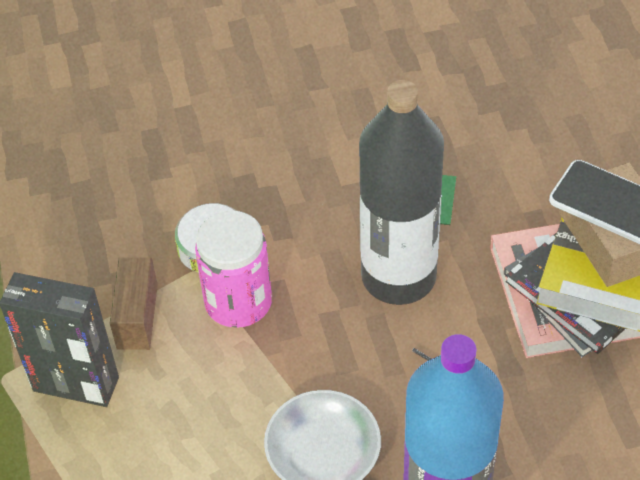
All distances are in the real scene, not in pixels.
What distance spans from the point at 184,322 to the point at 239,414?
0.457 feet

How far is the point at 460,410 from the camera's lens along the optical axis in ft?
4.034

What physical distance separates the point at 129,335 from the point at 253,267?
16.6 cm

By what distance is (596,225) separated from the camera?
149.6 cm

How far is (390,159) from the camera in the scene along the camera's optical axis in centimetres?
142.0

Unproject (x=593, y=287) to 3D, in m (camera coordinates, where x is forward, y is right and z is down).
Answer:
(1.511, 0.295, 0.051)

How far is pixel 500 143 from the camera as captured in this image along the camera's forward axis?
1.752m

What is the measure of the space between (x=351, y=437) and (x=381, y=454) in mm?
37

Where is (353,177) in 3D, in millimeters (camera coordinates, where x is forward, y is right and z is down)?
(1727, 41, -77)

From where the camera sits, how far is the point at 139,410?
5.045ft

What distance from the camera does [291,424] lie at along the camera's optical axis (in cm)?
151.0

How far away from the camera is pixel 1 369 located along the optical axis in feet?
8.753

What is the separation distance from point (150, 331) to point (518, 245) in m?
0.434

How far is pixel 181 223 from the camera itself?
1.648 m

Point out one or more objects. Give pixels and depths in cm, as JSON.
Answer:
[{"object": "bottle", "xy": [400, 198], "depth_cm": 145.4}, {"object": "box", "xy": [60, 338], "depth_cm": 144.3}]

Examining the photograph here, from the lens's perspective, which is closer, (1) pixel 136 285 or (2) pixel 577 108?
(1) pixel 136 285

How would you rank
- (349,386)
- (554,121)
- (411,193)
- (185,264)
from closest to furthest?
(411,193), (349,386), (185,264), (554,121)

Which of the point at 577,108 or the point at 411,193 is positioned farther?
the point at 577,108
